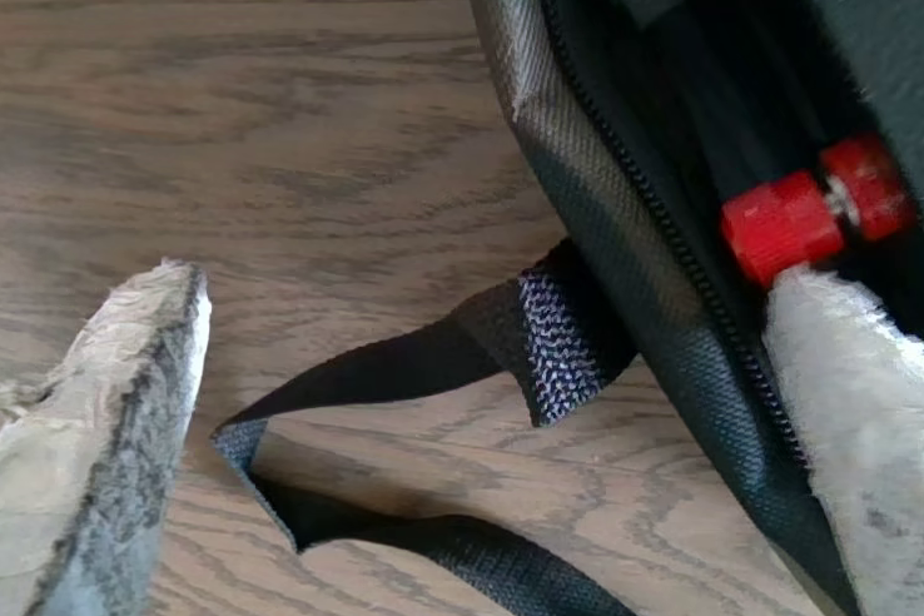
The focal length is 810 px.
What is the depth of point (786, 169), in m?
0.11
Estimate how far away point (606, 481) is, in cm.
27.4
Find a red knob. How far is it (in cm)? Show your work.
Location: (780, 227)
Endpoints: (759, 185), (797, 263)
Size in the image = sqrt((797 - 759)^2 + (263 - 185)^2) = 87 px
Real size ≈ 1.2 cm
Depth = focal length * real size / size in the image = 810 * 1.2 / 87 = 11.2 cm
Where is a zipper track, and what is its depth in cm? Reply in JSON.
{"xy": [680, 248], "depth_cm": 12.2}
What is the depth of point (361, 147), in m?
0.27
